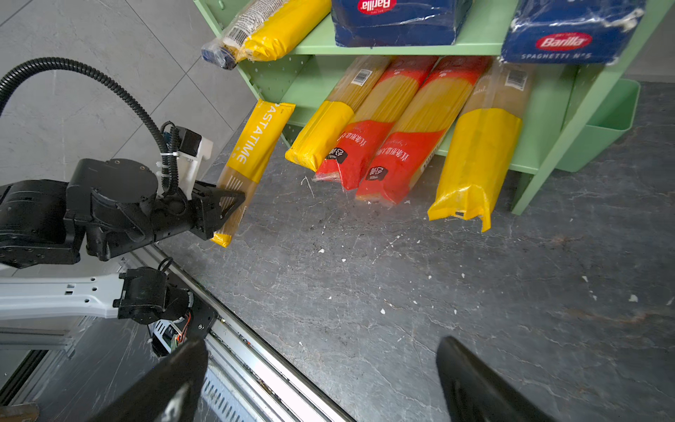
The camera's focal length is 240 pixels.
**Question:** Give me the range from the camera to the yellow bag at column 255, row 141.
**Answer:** Roughly 42.7cm

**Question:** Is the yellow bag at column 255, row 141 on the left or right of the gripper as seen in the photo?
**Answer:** Left

